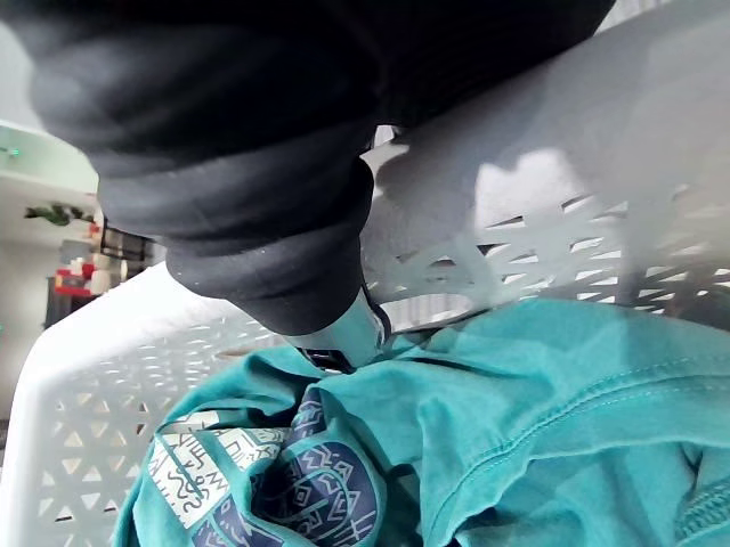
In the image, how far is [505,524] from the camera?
118 millimetres

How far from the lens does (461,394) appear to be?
122mm

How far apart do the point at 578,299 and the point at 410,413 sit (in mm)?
73

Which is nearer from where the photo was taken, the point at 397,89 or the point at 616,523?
the point at 397,89

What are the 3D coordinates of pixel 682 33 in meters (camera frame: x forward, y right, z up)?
(0.053, 0.052, 0.040)

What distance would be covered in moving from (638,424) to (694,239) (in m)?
0.052

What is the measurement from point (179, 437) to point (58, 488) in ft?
0.259

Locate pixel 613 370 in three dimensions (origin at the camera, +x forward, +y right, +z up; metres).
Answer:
(0.105, 0.078, -0.026)

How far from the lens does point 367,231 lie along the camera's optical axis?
8.6 centimetres

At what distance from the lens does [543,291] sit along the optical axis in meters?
0.116

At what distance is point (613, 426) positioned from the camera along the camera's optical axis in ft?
0.329

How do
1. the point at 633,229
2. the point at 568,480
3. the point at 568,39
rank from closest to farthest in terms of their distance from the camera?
the point at 568,39 < the point at 633,229 < the point at 568,480

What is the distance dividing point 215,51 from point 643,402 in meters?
0.131

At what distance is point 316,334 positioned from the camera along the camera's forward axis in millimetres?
88

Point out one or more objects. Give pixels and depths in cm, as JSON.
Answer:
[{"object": "teal shirt", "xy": [492, 433], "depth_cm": 11.5}]

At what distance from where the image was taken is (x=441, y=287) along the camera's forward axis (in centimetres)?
10.8

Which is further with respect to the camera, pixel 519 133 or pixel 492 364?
pixel 492 364

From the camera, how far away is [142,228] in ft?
0.197
